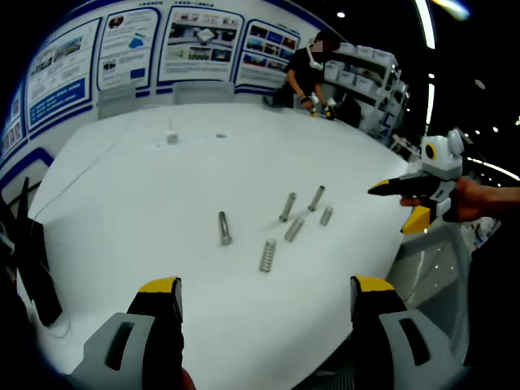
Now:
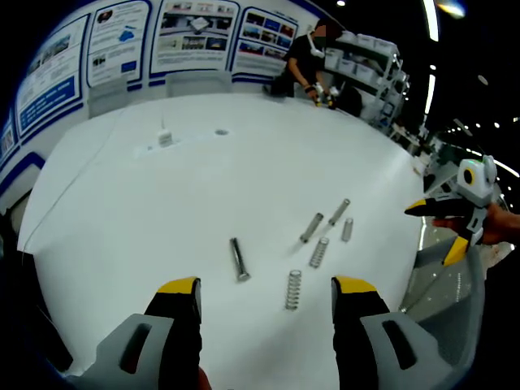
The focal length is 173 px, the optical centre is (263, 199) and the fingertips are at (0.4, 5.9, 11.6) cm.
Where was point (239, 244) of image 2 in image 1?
[226, 216]
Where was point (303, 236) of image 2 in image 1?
[282, 216]
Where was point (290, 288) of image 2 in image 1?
[265, 254]
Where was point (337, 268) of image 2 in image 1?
[312, 246]
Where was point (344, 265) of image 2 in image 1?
[320, 245]
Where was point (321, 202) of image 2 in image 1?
[302, 192]
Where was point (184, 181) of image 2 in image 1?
[186, 171]
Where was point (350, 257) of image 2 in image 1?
[326, 239]
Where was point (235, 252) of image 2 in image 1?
[222, 222]
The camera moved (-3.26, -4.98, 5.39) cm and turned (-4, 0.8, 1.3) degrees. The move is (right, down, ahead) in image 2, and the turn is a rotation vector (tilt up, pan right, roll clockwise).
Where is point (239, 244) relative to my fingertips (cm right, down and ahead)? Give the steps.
Same point in image 1: (226, 216)
Lens distortion: small
Corrected for the turn = (226, 216) rotated by (4, -0.8, -1.3) degrees = (224, 205)
Parallax in y = 205 - 244 = -39 px
Pixels from centre = 205 - 199 = 6 px
Depth = (focal length · move down - pixels from centre · move ahead) / parallax = (173 · (-4.98) - 6 · 5.39) / (-39) = (-861.54 - 32.34) / (-39) = -893.88 / (-39) = 22.9 cm
Right of the camera ≈ -3.3 cm
Down from the camera ≈ 6.2 cm
From the fingertips = (right, down, depth) - fingertips = (-3.3, 6.2, 22.9) - (0.4, 5.9, 11.6) = (-3.7, 0.3, 11.3) cm
If I closed now, would that point be between the fingertips? no
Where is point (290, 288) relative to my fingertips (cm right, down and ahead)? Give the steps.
Same point in image 1: (265, 254)
Lens distortion: too large to triangulate
Depth by eye ≈ 20.1 cm
Right of the camera ≈ 3.5 cm
Down from the camera ≈ 11.5 cm
From the fingertips = (right, down, depth) - fingertips = (3.5, 11.5, 20.1) - (0.4, 5.9, 11.6) = (3.1, 5.6, 8.5) cm
If I closed now, would that point be between the fingertips? no
